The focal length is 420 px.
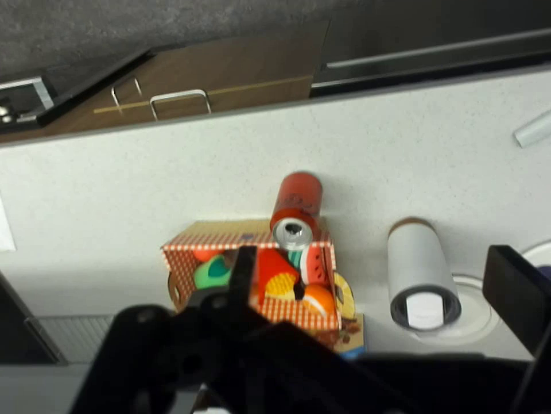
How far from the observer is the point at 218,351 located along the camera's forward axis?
113 millimetres

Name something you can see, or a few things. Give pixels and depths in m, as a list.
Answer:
- tumbler (419,265): 0.556 m

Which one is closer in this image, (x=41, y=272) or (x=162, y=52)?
(x=41, y=272)

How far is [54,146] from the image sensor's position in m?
0.700

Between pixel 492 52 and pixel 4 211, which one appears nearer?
pixel 492 52

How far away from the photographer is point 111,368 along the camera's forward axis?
9.1cm

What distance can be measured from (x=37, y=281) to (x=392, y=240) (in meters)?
0.736

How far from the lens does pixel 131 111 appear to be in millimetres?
815

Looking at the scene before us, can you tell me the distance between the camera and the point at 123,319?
108mm

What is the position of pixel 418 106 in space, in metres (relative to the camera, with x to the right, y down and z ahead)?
(0.194, -0.135, 0.564)

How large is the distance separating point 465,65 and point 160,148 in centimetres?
47.3

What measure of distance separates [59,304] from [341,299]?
0.647m

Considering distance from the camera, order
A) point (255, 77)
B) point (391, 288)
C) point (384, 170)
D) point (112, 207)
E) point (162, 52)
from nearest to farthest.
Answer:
point (391, 288) < point (384, 170) < point (112, 207) < point (255, 77) < point (162, 52)

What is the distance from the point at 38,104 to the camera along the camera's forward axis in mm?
974

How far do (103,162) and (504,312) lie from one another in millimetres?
675

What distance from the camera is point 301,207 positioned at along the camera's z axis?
1.867 feet

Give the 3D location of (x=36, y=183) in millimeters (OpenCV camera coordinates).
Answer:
(-419, -42, 750)

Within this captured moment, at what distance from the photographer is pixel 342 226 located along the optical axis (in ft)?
2.280
